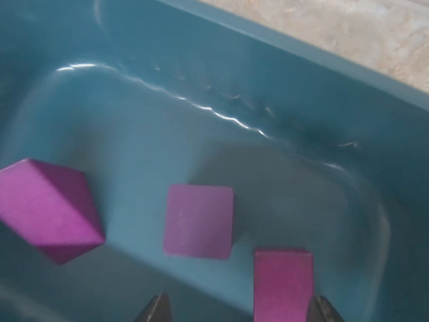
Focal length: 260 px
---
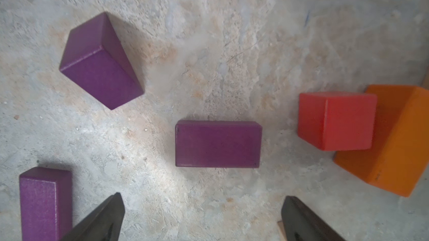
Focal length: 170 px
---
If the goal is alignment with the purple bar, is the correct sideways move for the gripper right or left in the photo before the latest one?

Right

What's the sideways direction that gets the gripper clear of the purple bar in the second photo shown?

Right

